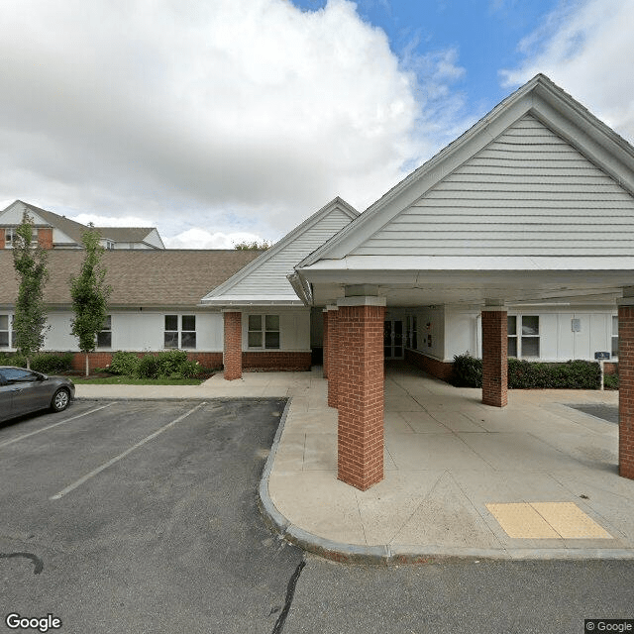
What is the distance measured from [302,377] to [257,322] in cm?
387

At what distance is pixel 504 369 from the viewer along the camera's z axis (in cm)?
998

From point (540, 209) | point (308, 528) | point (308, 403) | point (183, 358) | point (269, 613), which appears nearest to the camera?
point (269, 613)

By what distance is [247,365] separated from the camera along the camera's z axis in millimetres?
16500

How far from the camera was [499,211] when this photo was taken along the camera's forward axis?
514 centimetres

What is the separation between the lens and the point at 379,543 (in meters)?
3.90

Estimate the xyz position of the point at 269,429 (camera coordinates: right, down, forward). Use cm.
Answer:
(-121, 288, 845)

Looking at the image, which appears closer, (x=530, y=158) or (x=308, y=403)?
(x=530, y=158)

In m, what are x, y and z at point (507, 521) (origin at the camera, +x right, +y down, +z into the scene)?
(2.54, 2.73, 4.40)

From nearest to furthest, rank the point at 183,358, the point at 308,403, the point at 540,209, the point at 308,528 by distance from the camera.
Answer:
the point at 308,528 → the point at 540,209 → the point at 308,403 → the point at 183,358

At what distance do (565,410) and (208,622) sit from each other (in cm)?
1072

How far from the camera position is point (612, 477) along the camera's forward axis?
5.55m

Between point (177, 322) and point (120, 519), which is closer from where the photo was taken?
point (120, 519)

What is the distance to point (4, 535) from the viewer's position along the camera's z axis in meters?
4.32

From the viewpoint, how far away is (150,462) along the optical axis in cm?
654

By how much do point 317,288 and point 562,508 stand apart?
5.00 metres

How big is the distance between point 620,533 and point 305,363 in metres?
13.0

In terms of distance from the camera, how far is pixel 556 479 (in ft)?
18.2

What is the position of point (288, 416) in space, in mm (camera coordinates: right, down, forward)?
(-781, 2753, 9125)

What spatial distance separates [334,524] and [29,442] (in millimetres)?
7541

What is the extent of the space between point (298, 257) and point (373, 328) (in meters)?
10.4

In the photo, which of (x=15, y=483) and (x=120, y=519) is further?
(x=15, y=483)

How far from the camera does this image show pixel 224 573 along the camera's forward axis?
12.0ft
